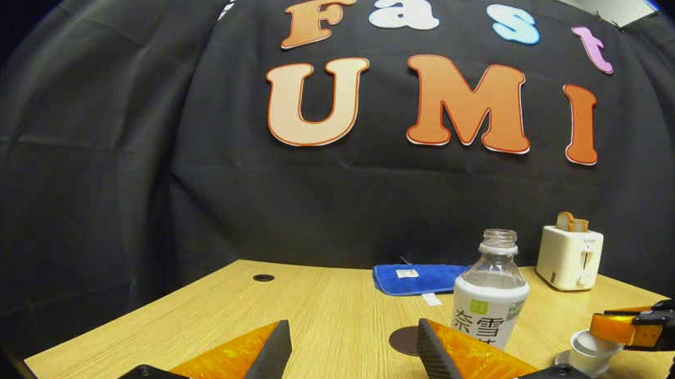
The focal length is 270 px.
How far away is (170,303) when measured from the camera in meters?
0.373

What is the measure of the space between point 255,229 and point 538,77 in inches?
40.29

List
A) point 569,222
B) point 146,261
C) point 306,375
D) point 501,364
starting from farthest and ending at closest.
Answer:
point 146,261 → point 569,222 → point 306,375 → point 501,364

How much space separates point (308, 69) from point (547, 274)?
90.7 centimetres

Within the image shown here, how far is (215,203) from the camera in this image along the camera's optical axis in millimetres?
711

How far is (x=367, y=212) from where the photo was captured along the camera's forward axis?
0.671m

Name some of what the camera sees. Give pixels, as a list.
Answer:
- white teacup [588, 351]
- water bottle [490, 297]

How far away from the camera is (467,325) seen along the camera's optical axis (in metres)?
0.151

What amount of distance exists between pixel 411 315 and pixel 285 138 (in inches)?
22.67

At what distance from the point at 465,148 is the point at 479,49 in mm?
380

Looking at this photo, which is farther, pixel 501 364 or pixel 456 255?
pixel 456 255

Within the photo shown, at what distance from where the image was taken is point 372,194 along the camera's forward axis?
2.193 feet

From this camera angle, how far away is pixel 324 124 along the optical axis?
2.261ft

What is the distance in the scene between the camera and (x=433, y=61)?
0.627 m

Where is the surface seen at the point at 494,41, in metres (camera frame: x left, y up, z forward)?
(-0.482, 0.555, 0.601)

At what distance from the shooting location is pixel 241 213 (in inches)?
27.83

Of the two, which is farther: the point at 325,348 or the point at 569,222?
the point at 569,222

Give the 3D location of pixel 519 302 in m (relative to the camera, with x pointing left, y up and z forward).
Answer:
(-0.129, -0.089, 0.137)
